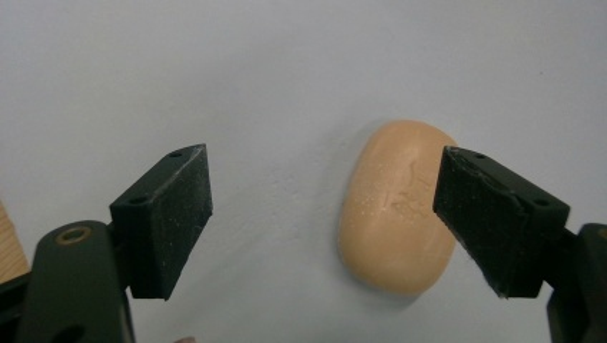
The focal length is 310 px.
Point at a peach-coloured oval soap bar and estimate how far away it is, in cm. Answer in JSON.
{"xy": [397, 240], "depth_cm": 14.3}
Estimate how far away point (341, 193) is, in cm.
17.5
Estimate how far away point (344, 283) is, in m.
0.159
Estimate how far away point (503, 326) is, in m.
0.158
